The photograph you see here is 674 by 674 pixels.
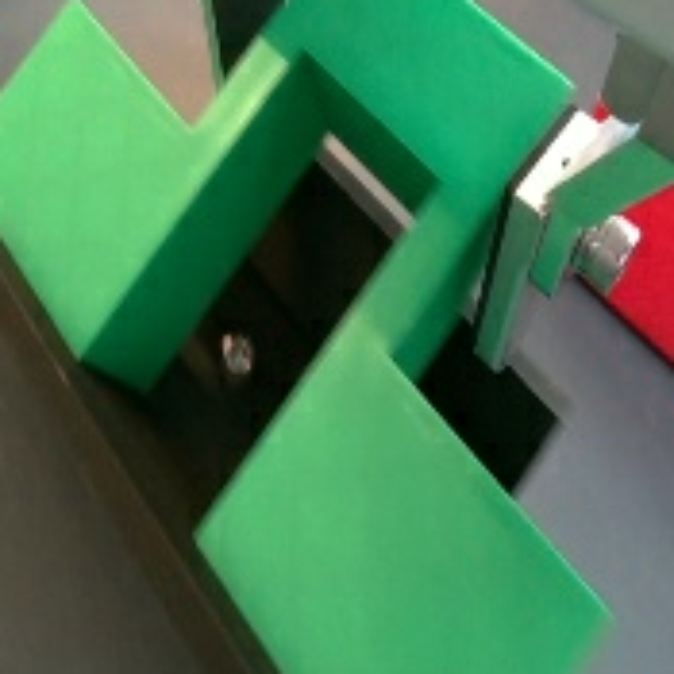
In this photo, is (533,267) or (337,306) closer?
(533,267)

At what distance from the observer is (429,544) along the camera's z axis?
106 millimetres

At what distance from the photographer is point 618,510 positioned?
0.632 feet

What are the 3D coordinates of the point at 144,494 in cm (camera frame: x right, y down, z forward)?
(-3.5, 2.2, 11.0)

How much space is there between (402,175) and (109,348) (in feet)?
0.24

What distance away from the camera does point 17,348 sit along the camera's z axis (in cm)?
12.0

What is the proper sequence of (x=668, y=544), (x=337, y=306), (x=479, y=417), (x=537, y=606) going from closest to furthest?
1. (x=537, y=606)
2. (x=479, y=417)
3. (x=337, y=306)
4. (x=668, y=544)

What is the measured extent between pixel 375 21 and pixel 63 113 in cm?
7.6

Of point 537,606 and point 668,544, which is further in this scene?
point 668,544

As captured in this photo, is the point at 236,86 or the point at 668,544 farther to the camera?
the point at 668,544

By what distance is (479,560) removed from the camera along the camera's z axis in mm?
103

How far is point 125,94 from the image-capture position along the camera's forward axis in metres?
0.14

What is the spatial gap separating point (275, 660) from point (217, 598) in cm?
1.3

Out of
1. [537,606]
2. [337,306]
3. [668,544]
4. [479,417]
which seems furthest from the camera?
[668,544]

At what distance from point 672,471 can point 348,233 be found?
0.447 feet

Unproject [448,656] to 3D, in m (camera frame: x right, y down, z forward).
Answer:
(0.019, 0.040, 0.101)

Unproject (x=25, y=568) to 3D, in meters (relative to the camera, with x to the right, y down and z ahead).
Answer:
(-0.070, 0.039, 0.133)

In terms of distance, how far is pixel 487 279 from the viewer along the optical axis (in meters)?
0.13

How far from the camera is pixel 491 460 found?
14.9 centimetres

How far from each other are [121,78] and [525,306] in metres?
0.10

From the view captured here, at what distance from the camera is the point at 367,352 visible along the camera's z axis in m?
0.12

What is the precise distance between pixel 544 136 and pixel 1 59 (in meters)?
0.21

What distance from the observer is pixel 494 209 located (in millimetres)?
123
